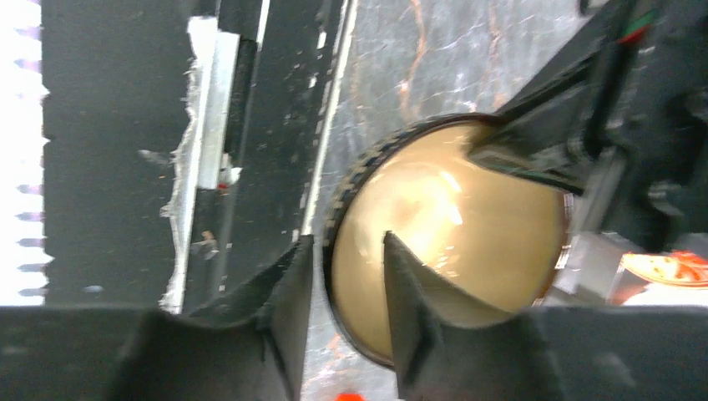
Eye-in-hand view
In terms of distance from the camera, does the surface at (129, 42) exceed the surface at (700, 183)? yes
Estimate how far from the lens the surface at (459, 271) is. approximately 190 mm
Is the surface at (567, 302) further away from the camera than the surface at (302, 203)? yes
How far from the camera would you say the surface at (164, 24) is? approximately 135 mm
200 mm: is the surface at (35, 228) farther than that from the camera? no
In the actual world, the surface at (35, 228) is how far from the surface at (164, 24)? approximately 91 mm
